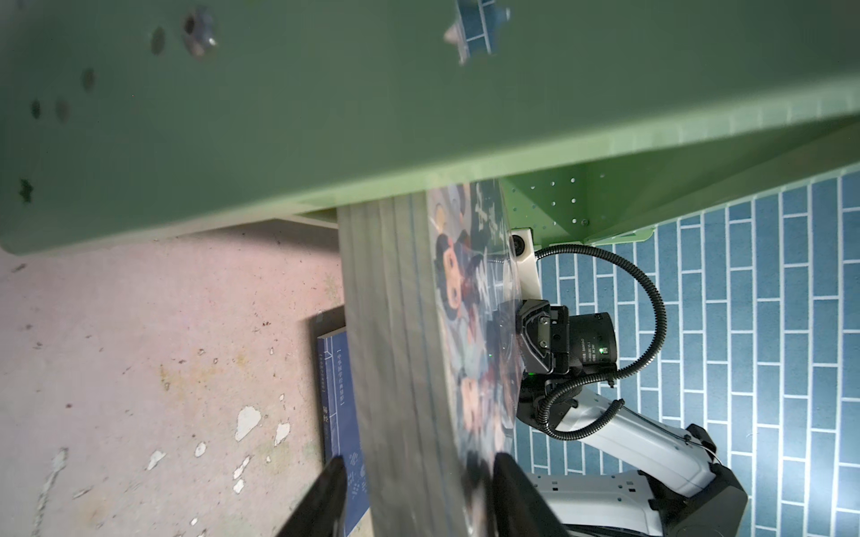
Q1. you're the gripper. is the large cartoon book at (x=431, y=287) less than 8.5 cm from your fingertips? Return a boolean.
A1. True

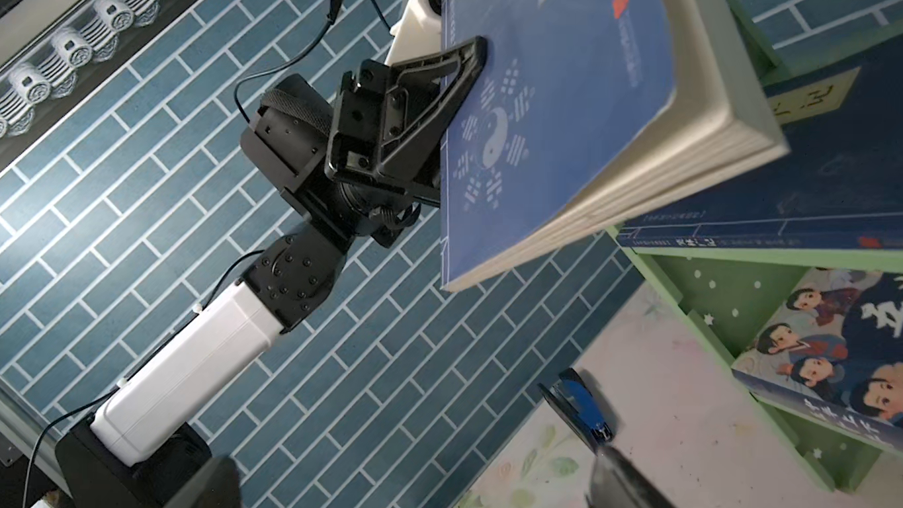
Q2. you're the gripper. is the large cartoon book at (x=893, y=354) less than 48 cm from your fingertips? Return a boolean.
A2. True

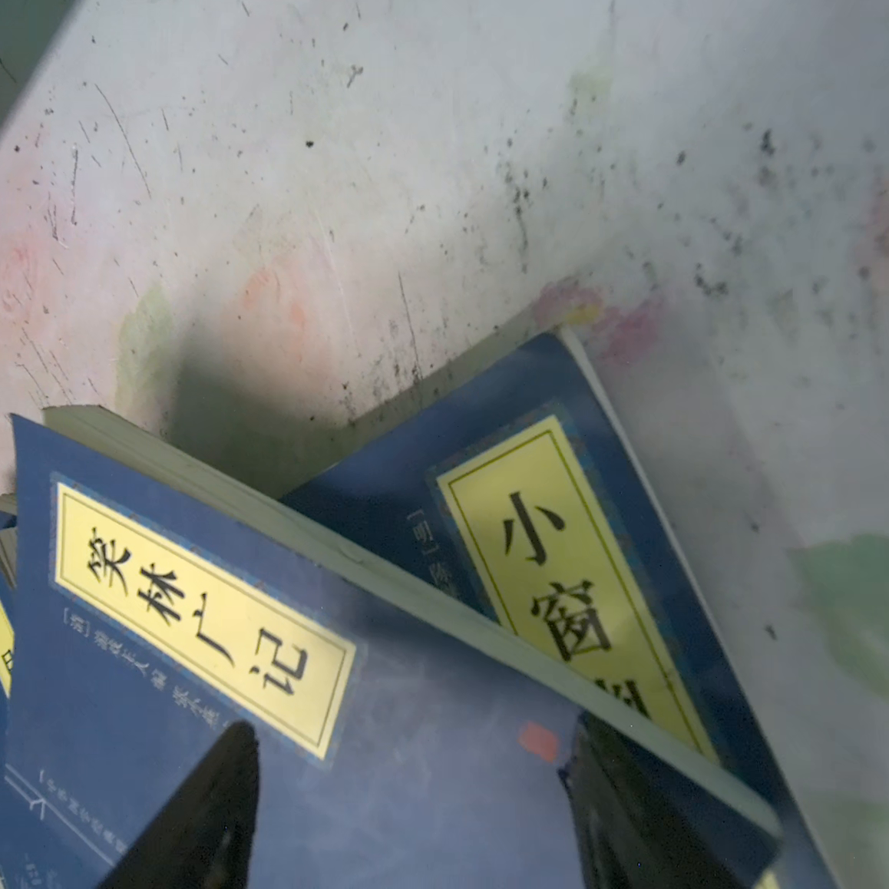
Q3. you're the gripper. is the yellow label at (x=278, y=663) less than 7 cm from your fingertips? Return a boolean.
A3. True

